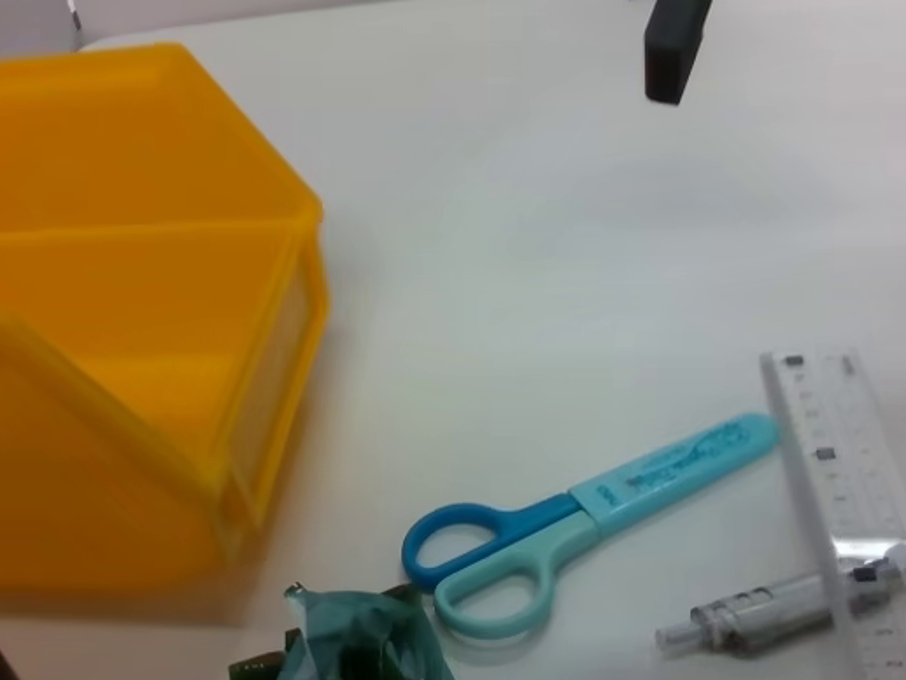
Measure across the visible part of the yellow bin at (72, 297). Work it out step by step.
Real size ≈ 17.0 cm
Edges: (72, 56), (72, 589)
Apparent size = 589 - 56 = 533 px
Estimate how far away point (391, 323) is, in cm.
41.5
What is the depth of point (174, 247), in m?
0.380
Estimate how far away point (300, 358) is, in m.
0.362
